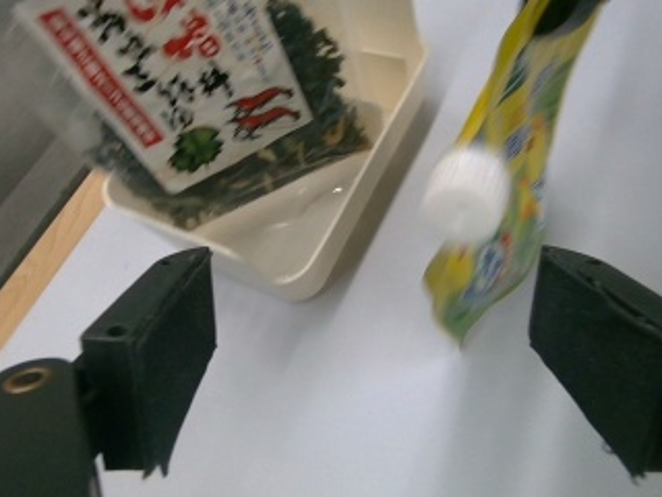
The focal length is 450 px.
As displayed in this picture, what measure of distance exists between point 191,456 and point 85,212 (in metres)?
0.271

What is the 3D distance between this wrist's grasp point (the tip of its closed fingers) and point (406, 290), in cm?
19.6

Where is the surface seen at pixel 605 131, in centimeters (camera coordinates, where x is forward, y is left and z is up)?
(32.4, -19.8, 8.4)

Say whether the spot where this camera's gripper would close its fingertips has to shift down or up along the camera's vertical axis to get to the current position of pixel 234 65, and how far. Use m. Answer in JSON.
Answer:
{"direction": "up", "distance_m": 0.104}

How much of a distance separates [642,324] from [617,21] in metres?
0.405

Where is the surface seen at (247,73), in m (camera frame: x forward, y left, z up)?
(0.241, 0.045, 0.094)

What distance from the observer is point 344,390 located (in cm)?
28.2

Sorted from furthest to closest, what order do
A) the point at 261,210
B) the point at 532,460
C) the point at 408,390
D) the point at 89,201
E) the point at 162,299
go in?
1. the point at 89,201
2. the point at 261,210
3. the point at 408,390
4. the point at 532,460
5. the point at 162,299

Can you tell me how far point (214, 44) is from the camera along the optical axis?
0.733ft

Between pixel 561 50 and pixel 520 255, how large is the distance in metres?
0.108

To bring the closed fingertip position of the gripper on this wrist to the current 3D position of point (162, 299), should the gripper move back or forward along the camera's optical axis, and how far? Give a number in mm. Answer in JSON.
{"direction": "back", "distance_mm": 35}

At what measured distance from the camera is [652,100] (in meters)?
0.327

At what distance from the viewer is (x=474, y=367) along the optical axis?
0.271 meters

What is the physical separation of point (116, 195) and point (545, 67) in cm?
24.6

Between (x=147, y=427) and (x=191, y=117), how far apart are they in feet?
0.686

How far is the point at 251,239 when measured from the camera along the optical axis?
34.8 cm

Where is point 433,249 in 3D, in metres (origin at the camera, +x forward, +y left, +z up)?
(0.314, -0.071, -0.001)

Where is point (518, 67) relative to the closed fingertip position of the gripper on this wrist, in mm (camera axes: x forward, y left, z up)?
(37, -55, 68)

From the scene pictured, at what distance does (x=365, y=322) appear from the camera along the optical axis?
300 millimetres

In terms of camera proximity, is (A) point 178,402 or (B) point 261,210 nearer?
(A) point 178,402

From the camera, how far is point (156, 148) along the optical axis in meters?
0.254

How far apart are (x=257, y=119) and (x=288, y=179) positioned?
0.058 meters

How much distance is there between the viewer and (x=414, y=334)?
289 mm

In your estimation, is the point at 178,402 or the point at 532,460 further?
the point at 532,460

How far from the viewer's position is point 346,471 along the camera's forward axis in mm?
261

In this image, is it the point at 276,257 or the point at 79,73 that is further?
the point at 276,257

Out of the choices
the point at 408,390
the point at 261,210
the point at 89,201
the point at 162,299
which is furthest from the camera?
the point at 89,201
